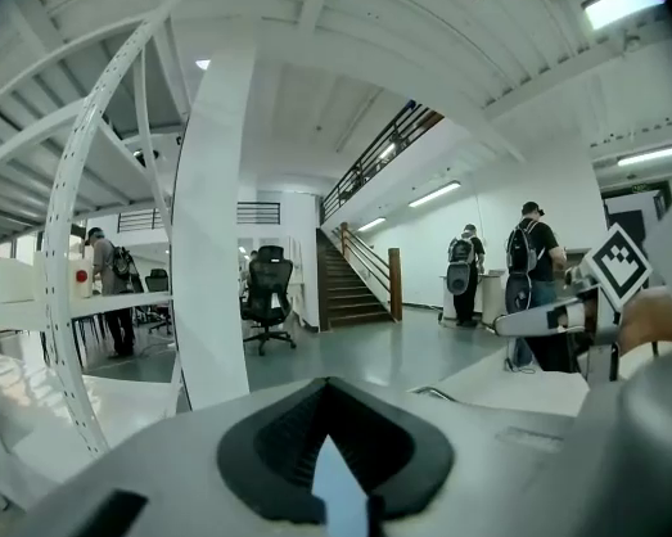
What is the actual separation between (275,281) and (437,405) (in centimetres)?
205.5

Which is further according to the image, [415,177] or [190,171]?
[415,177]

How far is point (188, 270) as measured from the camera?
58.1cm

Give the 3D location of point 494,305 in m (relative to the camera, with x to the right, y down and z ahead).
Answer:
(2.383, 0.494, 2.475)

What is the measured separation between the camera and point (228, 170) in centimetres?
68.4

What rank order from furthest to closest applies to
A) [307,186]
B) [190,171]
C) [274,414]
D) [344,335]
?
[307,186]
[344,335]
[190,171]
[274,414]

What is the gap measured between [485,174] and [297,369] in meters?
4.13

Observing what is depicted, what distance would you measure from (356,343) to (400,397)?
2.28 m

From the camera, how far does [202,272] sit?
2.005 ft

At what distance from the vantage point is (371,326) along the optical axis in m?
2.82

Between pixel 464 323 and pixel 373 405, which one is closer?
pixel 373 405

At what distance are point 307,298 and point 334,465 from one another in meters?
2.62

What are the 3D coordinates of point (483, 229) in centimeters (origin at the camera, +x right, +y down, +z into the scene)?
(250.8, -71.3, 291.5)

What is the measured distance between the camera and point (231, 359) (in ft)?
2.11

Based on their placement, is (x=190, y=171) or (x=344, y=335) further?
(x=344, y=335)

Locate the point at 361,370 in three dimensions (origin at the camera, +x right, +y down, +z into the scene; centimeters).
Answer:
(23.5, 89.2, 156.7)

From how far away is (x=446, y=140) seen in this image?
2.47 metres

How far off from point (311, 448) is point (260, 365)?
1.87 m

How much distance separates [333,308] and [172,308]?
8.600 ft

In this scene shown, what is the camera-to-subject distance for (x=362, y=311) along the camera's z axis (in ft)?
10.71

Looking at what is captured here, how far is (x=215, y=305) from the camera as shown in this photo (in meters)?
0.63

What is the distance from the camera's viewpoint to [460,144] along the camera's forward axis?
2.36m

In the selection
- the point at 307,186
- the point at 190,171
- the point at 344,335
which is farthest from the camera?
the point at 307,186
